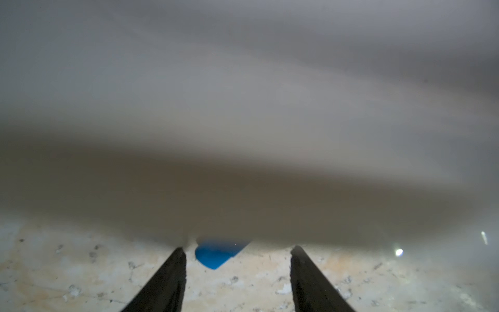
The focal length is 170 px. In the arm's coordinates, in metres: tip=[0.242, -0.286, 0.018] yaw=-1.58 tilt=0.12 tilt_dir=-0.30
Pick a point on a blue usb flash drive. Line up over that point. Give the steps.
Blue usb flash drive: at (216, 255)
Spot straight below the gripper: (244, 244)
Gap right in the picture: about -0.017 m
Gap up in the picture: about -0.005 m
Picture right, in the arm's axes = (cos(yaw), sin(yaw)) = (cos(-1.58), sin(-1.58)) = (-0.009, -1.000)
Picture up, in the arm's axes = (-sin(yaw), cos(yaw)) = (1.000, -0.009)
Move = gap right * picture right + gap up * picture up = -0.017 * (-0.009, -1.000) + (-0.005) * (1.000, -0.009) = (-0.005, 0.017) m
Target = tip + move = (0.242, -0.286) + (-0.005, 0.017) = (0.237, -0.269) m
Distance to move = sqrt((-0.005)^2 + 0.017^2) = 0.018 m
Lined up before the move (within 0.02 m)? 0.018 < 0.02, so yes
